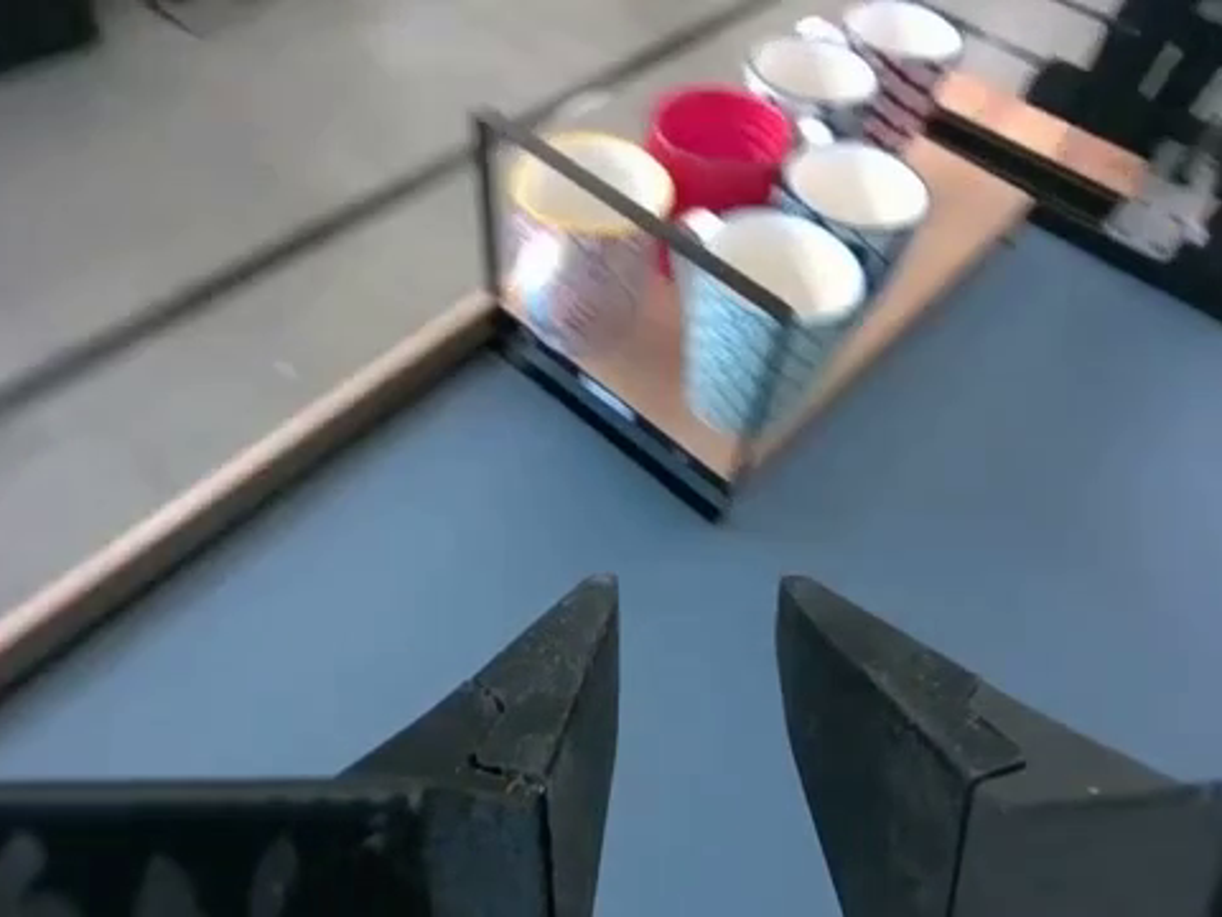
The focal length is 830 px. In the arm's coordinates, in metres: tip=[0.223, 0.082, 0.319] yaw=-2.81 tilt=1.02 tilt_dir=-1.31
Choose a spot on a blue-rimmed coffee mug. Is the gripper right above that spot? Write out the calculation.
Blue-rimmed coffee mug: at (849, 187)
Going straight down, the gripper lands: below the picture
Offset right in the picture: about 0.136 m
Offset up in the picture: about 0.361 m
Picture right, in the arm's axes = (cos(yaw), sin(yaw)) = (cos(-2.81), sin(-2.81)) = (-0.946, -0.326)
Picture up, in the arm's axes = (-sin(yaw), cos(yaw)) = (0.326, -0.946)
Move = offset right * picture right + offset up * picture up = 0.136 * (-0.946, -0.326) + 0.361 * (0.326, -0.946) = (-0.011, -0.386) m
Target = tip + move = (0.223, 0.082) + (-0.011, -0.386) = (0.212, -0.304) m
Distance to move = sqrt((-0.011)^2 + (-0.386)^2) = 0.386 m
Lined up (within 0.02 m)? 0.386 >= 0.02, so no
